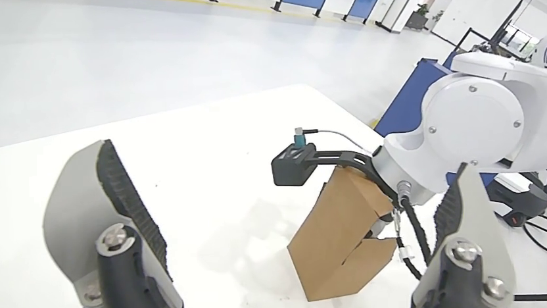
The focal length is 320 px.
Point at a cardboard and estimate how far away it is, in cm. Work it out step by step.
Location: (334, 258)
Edges: (306, 219), (384, 266)
Apparent size = √((384 - 306)² + (266 - 219)²) = 91 px
Actual size ≈ 10.7 cm
Depth = focal length · actual size / apparent size = 320 · 10.7 / 91 = 37.6 cm
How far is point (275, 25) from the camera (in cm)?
387.6
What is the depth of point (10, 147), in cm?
35.5
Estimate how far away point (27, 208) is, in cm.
31.0
